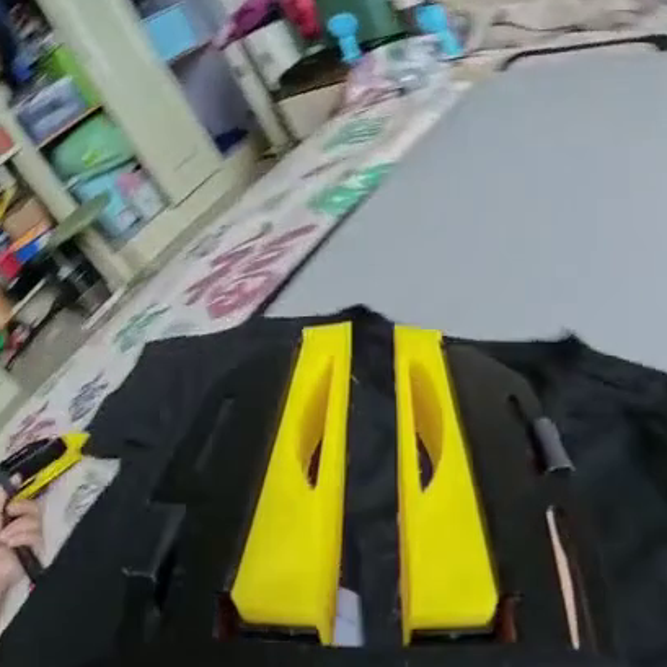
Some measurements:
Taking depth into account, the surface at column 49, row 211 and the surface at column 258, row 54 are 1.82 meters apart.
The surface at column 248, row 35 appears at a camera distance of 2.51 meters.
The distance from the camera to the surface at column 152, row 67 is 2.99 meters.
The vector from the surface at column 152, row 67 to the surface at column 2, row 326 has a length of 2.29 meters.
The distance from the camera to the surface at column 258, row 54 is 2.57 meters.
The picture puts the surface at column 49, row 211 at a depth of 2.93 meters.
The vector from the surface at column 248, row 35 to the surface at column 116, row 100 has a length of 1.09 meters.
Measured from the camera, the surface at column 2, row 326 is 3.13 meters away.
